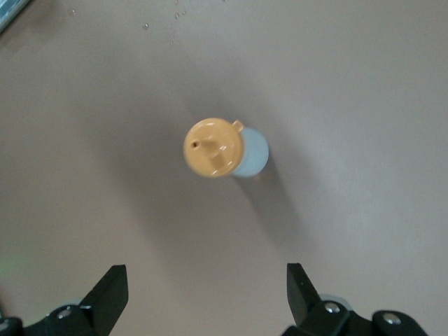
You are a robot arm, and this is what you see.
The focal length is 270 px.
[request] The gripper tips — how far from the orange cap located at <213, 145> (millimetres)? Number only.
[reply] 106
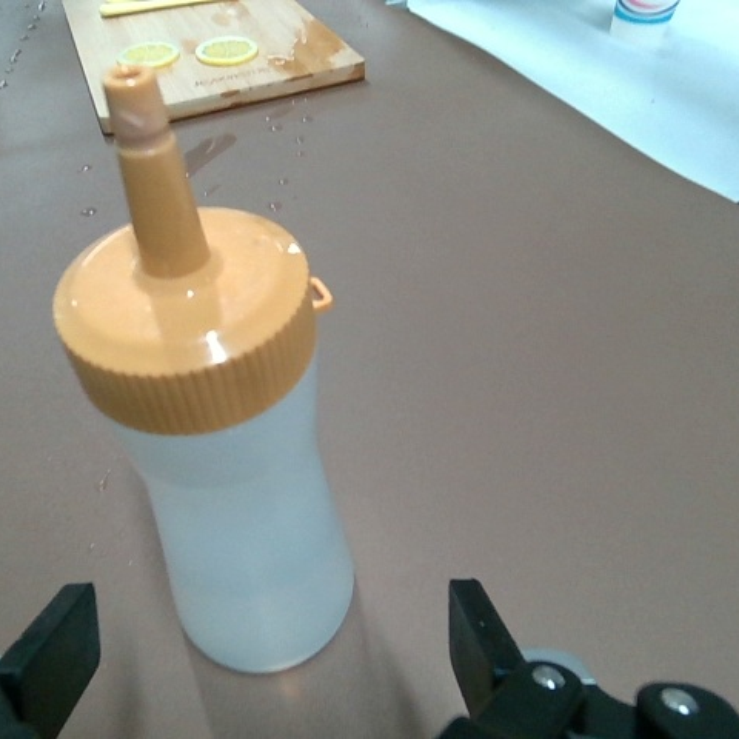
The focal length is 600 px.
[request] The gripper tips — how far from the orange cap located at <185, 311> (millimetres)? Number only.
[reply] 90
